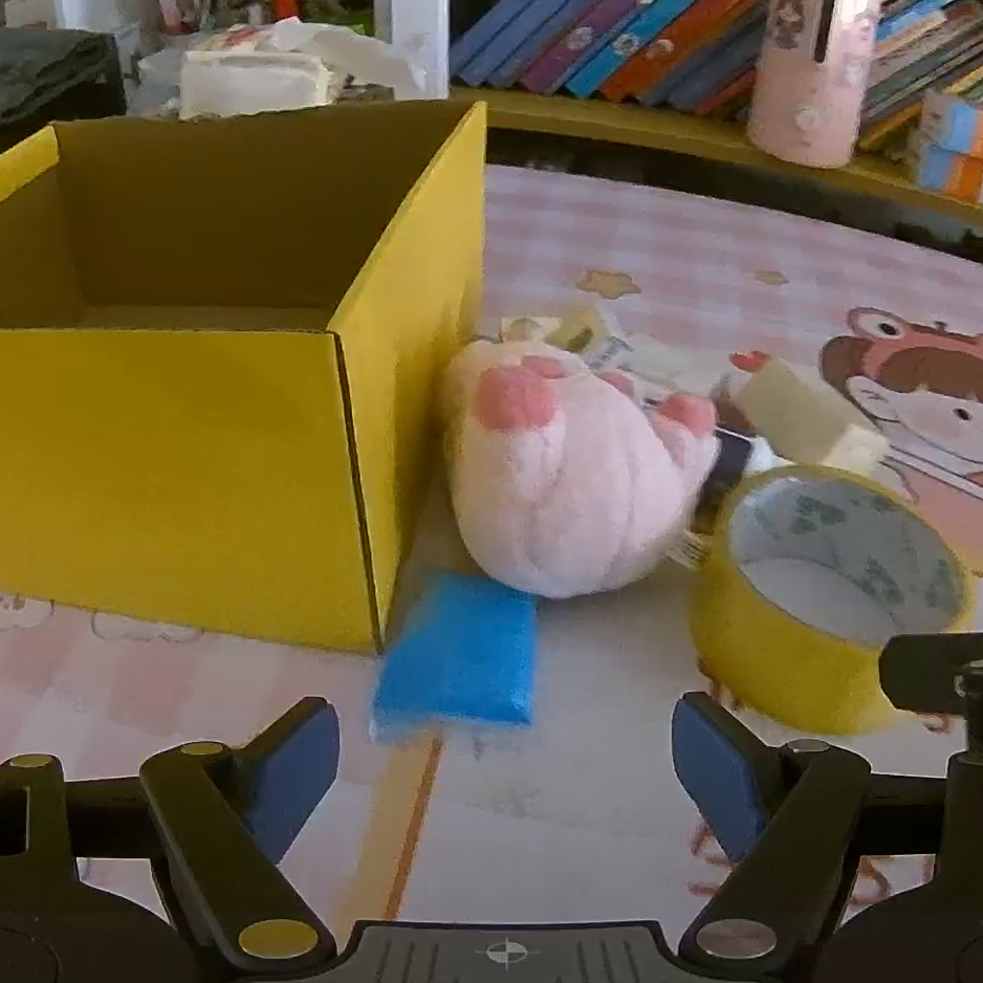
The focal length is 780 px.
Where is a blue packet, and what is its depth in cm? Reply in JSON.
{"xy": [460, 663], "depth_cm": 23.7}
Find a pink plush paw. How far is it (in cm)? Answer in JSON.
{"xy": [572, 470], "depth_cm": 22.0}
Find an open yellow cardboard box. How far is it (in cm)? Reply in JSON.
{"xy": [109, 449], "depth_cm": 19.4}
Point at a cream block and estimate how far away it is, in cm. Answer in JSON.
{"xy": [808, 417], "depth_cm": 29.6}
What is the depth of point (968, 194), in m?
0.518
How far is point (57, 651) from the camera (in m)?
0.241
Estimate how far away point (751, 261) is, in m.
0.476
